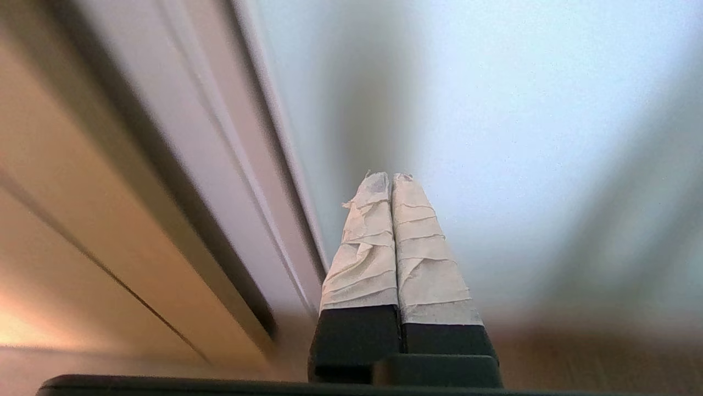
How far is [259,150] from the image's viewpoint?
1.547 feet

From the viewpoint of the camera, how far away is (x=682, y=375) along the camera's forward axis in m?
0.69

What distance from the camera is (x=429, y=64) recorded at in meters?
0.39

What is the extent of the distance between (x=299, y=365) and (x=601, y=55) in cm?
74.6

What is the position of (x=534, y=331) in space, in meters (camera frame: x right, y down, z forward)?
(0.382, 0.270, 0.754)

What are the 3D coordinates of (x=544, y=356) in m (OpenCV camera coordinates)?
(0.396, 0.315, 0.739)

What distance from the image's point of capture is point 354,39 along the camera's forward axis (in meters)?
0.37

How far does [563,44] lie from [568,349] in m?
0.65

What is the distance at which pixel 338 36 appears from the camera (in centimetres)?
37.4

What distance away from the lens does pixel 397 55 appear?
1.253 feet

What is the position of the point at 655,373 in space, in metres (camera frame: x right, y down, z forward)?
(0.589, 0.330, 0.695)

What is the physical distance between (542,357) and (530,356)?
0.079 feet

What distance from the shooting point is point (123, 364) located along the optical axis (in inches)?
32.17

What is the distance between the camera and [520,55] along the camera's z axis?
0.37 metres

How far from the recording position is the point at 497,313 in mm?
746

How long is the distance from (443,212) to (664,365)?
585mm
